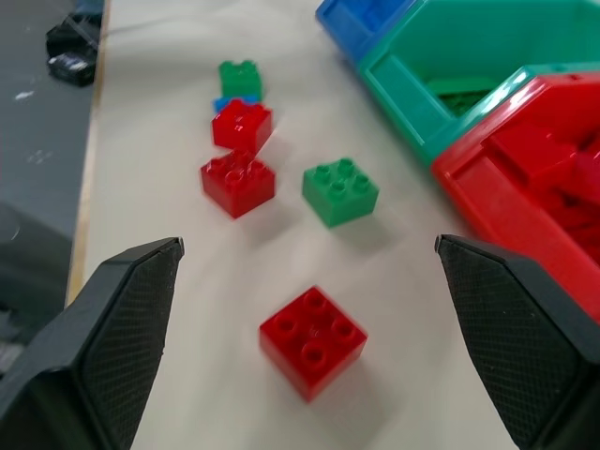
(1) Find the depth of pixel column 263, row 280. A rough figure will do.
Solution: Around 0.19 m
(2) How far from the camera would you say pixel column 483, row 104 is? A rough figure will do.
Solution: Around 0.20 m
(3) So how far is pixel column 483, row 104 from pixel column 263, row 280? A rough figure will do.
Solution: Around 0.15 m
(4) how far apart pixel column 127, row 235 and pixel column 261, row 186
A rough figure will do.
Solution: Around 0.08 m
